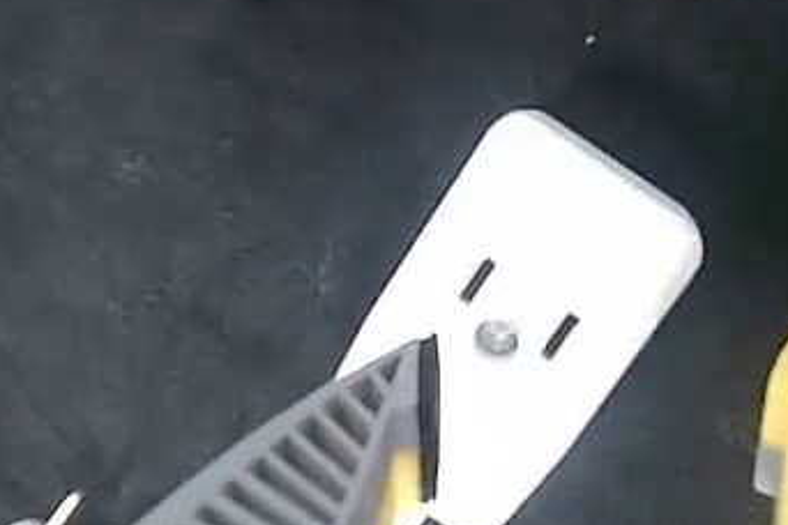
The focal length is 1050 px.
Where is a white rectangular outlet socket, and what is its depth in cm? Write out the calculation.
Position in the image: (551, 247)
Opposite edges: (404, 259), (607, 395)
Size in the image = sqrt((607 - 404)^2 + (395 - 259)^2) = 244 px
Physical size ≈ 3.0 cm
Distance from the camera = focal length * physical size / size in the image = 1050 * 3.0 / 244 = 12.9 cm
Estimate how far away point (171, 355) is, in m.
0.161
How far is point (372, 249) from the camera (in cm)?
15.2
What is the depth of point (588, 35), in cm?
14.1
